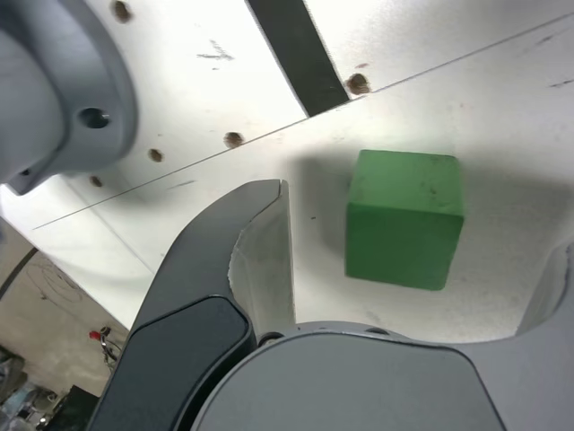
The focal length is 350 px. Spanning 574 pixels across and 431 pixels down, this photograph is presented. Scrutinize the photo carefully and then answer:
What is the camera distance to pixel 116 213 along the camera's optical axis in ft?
0.775

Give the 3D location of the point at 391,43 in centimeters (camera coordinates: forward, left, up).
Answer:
(12.4, -3.8, 6.1)

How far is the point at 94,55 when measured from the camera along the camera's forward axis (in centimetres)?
15.0

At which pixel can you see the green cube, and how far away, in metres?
(404,219), 0.122 metres

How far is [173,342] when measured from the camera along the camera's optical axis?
0.066 meters

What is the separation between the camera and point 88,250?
278 mm

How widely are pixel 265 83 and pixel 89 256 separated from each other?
22.1 centimetres

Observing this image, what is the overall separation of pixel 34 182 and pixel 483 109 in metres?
0.227

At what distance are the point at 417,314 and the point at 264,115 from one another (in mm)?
148

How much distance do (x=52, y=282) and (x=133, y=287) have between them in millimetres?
2161

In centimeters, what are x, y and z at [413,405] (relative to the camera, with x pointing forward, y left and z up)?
(4.9, -1.8, -2.7)

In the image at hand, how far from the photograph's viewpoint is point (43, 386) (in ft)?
11.744

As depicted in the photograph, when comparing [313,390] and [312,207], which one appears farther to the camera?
[312,207]

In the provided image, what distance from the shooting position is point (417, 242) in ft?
0.411

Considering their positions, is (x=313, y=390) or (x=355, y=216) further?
(x=355, y=216)

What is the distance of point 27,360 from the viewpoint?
3192 mm

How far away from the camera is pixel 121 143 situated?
7.07 inches

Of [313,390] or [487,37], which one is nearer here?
[313,390]
